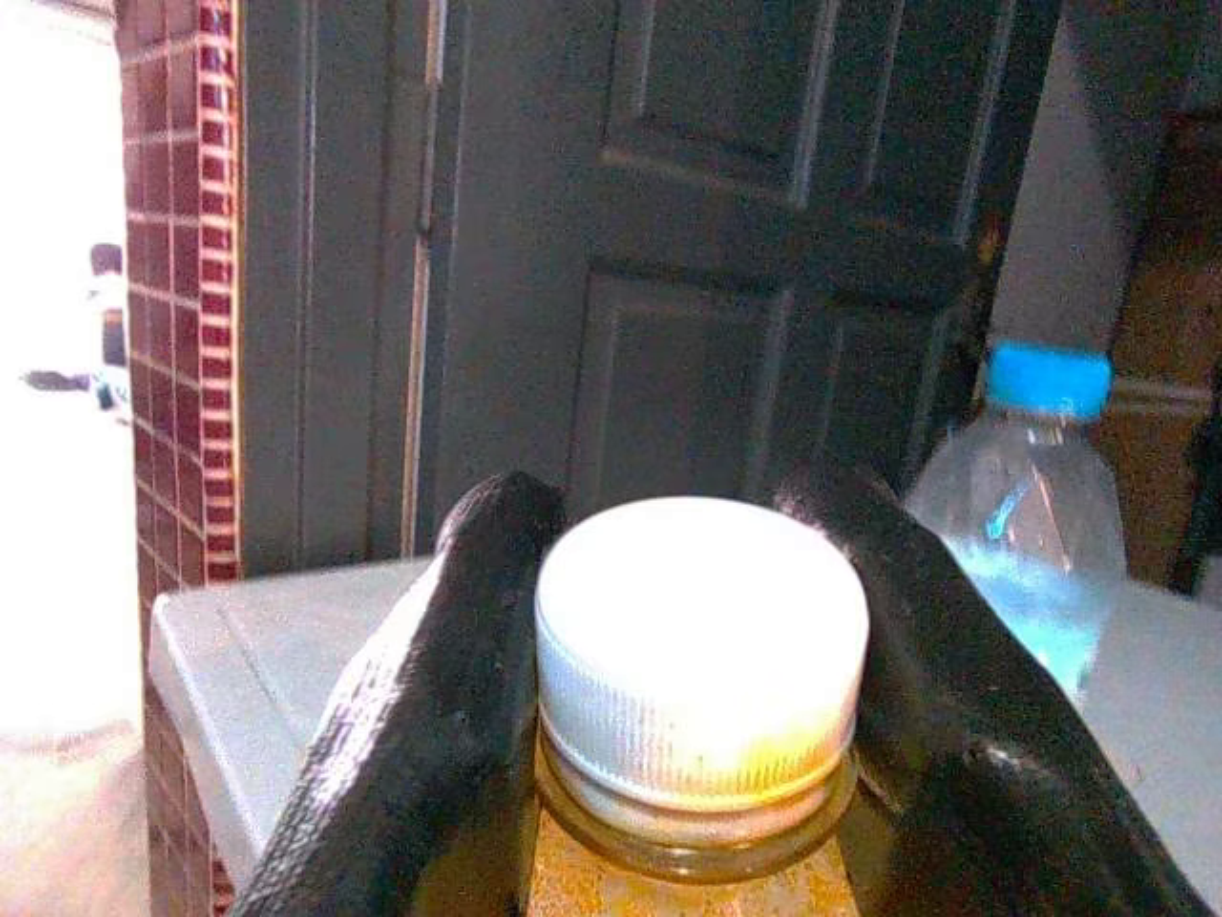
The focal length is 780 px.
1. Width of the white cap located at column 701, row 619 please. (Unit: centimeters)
2.6
